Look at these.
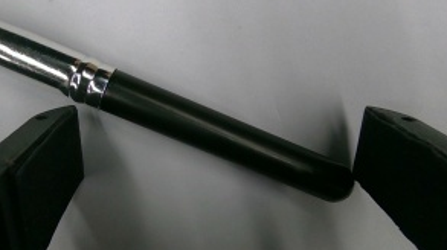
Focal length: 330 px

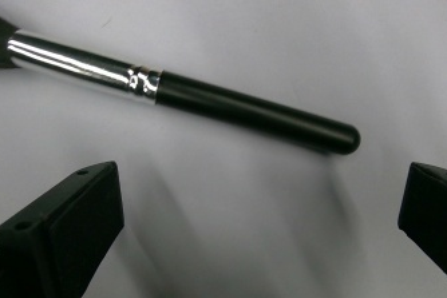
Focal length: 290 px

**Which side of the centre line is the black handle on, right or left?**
right

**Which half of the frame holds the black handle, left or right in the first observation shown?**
left

